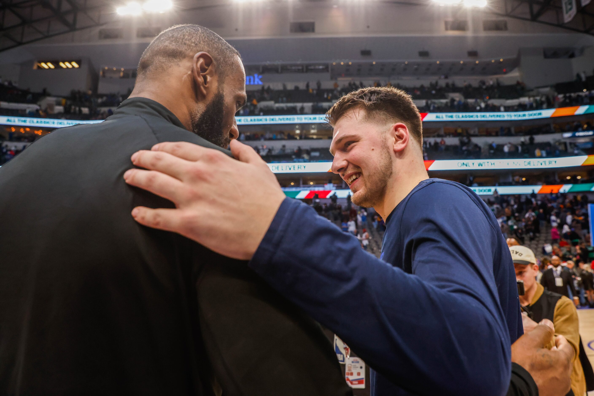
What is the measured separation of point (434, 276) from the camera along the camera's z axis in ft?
2.51

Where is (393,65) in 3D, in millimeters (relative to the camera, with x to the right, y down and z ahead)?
(7883, -10847, 28312)

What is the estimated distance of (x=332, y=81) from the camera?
1160 inches

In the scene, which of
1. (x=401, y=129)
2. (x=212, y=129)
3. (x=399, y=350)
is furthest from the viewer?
(x=401, y=129)

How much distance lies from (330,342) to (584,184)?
26.8m

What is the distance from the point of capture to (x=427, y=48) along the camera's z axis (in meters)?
26.8

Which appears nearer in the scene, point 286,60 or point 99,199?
point 99,199

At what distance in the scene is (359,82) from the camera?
29.6m

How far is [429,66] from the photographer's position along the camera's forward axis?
28734 mm

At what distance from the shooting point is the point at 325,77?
2928 cm

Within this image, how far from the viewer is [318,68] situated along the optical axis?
29.2m

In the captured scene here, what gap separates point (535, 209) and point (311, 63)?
63.4 feet

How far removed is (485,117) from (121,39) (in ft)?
90.1

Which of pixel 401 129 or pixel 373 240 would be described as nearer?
pixel 401 129

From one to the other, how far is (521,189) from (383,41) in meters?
14.2

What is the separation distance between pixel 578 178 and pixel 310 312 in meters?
28.4

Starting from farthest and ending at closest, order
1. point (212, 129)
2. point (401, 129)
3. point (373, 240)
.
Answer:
point (373, 240)
point (401, 129)
point (212, 129)

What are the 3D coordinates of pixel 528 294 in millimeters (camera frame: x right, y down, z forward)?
(2160, 897, 3234)

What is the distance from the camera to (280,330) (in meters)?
0.69

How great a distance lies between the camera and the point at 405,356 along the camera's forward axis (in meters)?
0.63

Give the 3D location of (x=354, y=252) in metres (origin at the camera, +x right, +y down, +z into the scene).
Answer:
(0.11, 0.10, 0.65)

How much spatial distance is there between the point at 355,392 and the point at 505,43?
102ft
